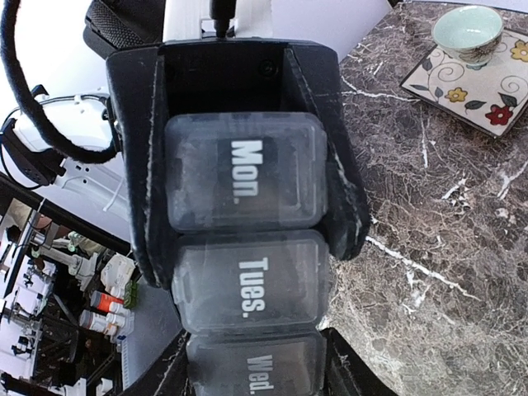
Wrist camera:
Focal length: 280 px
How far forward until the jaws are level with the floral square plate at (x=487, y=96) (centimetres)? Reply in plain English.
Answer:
The along-axis distance from the fingertips to the floral square plate at (x=487, y=96) works out to 25.3 cm.
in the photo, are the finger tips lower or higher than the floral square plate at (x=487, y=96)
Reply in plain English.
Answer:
The finger tips are lower in the photo.
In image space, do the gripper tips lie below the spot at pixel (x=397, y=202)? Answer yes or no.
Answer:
Yes.
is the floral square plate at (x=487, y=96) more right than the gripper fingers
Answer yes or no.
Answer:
yes
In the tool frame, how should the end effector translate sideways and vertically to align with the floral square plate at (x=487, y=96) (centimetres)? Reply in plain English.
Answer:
Aligning the claw with the floral square plate at (x=487, y=96) in the end effector's frame takes 31.6 cm right and 9.2 cm up.
